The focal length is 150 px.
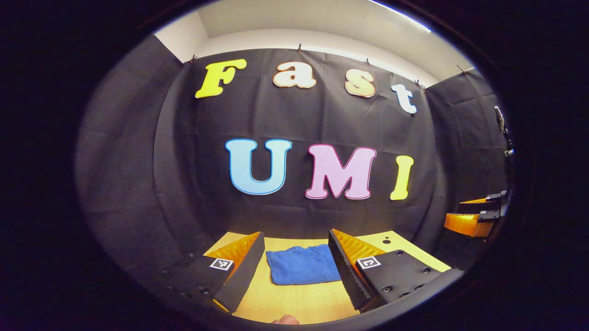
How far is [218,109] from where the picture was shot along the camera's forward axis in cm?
65.5

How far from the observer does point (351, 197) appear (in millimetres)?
758

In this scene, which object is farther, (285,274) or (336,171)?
(336,171)

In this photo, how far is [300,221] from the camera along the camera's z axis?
80.7 centimetres

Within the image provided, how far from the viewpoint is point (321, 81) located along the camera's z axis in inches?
25.59

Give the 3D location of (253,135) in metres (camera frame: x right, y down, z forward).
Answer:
(-0.210, -0.194, 0.704)

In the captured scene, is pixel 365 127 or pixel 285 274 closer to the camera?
pixel 285 274

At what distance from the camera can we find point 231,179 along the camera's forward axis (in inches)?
29.05

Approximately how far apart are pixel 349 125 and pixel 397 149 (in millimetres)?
331

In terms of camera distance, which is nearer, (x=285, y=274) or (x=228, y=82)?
(x=285, y=274)

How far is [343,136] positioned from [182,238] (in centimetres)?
117.2

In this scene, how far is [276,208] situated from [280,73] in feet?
2.81

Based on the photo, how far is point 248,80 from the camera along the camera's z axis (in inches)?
25.38

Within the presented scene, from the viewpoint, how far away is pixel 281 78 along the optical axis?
0.66m

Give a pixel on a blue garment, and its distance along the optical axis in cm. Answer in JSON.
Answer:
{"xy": [301, 265], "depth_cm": 51.7}

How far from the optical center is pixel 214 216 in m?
0.77

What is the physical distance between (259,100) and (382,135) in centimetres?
69.7

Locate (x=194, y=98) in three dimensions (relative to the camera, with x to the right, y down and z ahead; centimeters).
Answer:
(-59.2, -47.6, 61.8)

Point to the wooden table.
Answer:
(303, 301)
